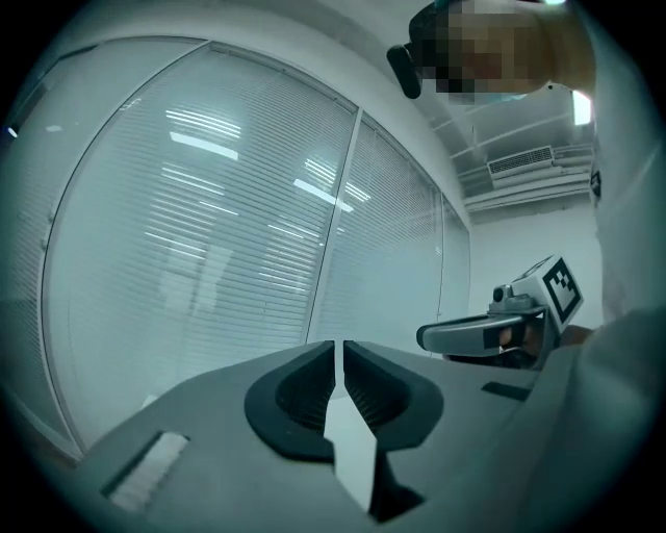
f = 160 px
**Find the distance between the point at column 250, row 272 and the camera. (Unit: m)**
0.472 meters

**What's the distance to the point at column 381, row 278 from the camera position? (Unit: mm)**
754 millimeters

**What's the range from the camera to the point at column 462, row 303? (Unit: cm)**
148.9 centimeters

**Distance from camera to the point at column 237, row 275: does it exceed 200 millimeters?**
Yes

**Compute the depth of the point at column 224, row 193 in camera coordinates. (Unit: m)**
0.423 meters

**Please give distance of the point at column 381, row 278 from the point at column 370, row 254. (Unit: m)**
0.133 meters

